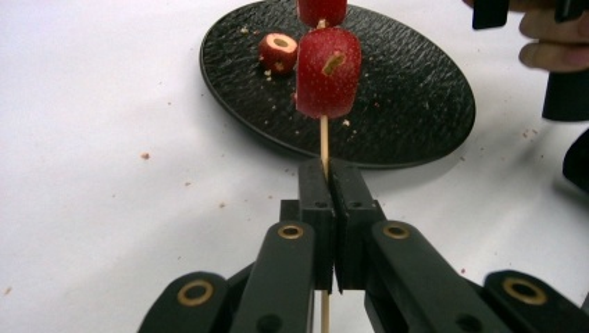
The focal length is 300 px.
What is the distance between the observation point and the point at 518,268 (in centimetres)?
16.6

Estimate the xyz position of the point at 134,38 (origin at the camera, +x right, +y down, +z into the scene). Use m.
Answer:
(-0.133, -0.106, 0.247)

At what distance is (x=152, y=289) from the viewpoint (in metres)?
0.133

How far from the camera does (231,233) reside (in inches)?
6.09

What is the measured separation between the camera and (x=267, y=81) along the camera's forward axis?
0.220 metres

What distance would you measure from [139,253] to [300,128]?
112 millimetres

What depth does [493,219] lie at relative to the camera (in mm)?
186

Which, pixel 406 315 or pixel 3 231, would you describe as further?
pixel 3 231

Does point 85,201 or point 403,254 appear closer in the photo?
point 403,254

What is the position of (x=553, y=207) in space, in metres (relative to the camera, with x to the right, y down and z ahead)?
(0.173, 0.027, 0.199)

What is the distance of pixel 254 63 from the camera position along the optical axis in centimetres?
23.0

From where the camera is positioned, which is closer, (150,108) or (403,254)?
(403,254)

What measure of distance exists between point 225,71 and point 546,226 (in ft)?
0.760

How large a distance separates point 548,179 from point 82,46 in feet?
1.187

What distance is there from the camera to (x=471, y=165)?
213 mm

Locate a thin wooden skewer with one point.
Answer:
(322, 139)

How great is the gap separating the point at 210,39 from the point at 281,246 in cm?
20.0

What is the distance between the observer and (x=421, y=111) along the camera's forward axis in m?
0.223

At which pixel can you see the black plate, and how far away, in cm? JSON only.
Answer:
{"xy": [418, 104], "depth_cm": 22.8}
